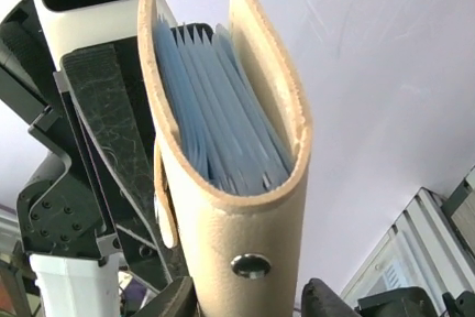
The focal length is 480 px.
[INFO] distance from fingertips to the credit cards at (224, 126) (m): 0.06
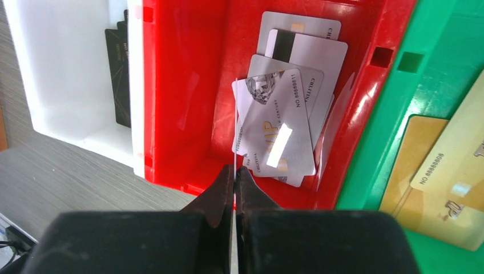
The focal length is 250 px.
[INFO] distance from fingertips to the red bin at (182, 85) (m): 0.07
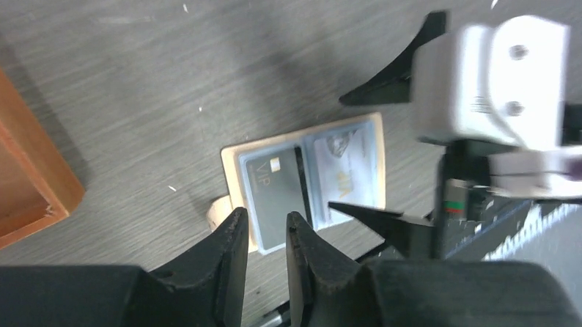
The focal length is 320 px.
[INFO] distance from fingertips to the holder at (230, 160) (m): 0.13
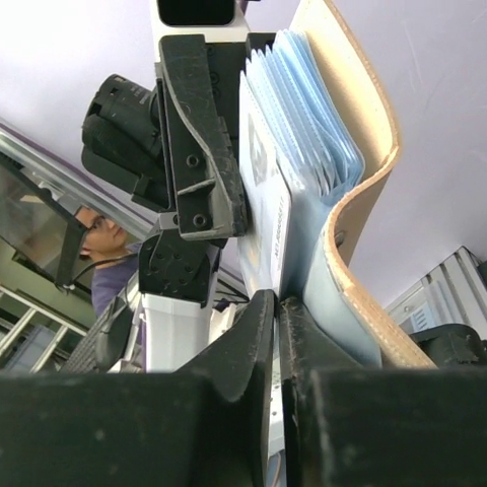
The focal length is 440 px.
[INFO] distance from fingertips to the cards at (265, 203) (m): 0.03
